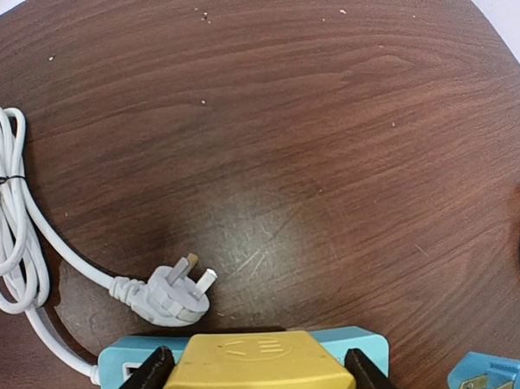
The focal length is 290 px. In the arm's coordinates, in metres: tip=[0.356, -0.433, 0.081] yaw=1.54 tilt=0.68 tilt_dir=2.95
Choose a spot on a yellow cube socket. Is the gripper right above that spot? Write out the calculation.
Yellow cube socket: pixel (255, 372)
Spot straight below the gripper: (259, 365)
Gap right in the picture ≈ -0.003 m
Gap up in the picture ≈ 0.002 m
Picture right, in the arm's axes = (cos(yaw), sin(yaw)) = (cos(1.54), sin(1.54)) = (0.031, 1.000)
Picture up, in the arm's axes = (-sin(yaw), cos(yaw)) = (-1.000, 0.031)
Move = gap right · picture right + gap up · picture up = -0.003 · (0.031, 1.000) + 0.002 · (-1.000, 0.031) = (-0.002, -0.003) m
Goal = tip + move = (0.356, -0.433) + (-0.002, -0.003) = (0.354, -0.436) m
Length of the move = √((-0.002)² + (-0.003)²) = 0.004 m
Lined up (within 0.02 m)? 0.004 < 0.02, so yes
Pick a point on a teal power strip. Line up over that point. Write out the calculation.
Teal power strip: pixel (123, 356)
Spot straight below the gripper: (259, 365)
Gap right in the picture ≈ -0.064 m
Gap up in the picture ≈ -0.011 m (measured parallel to the ground, though from here the point appears above the landing spot)
Picture right, in the arm's axes = (cos(yaw), sin(yaw)) = (cos(1.54), sin(1.54)) = (0.031, 1.000)
Picture up, in the arm's axes = (-sin(yaw), cos(yaw)) = (-1.000, 0.031)
Move = gap right · picture right + gap up · picture up = -0.064 · (0.031, 1.000) + (-0.011) · (-1.000, 0.031) = (0.009, -0.064) m
Goal = tip + move = (0.356, -0.433) + (0.009, -0.064) = (0.365, -0.497) m
Length of the move = √(0.009² + (-0.064)²) = 0.065 m
Lined up before moving (within 0.02 m)? 0.065 ≥ 0.02, so no
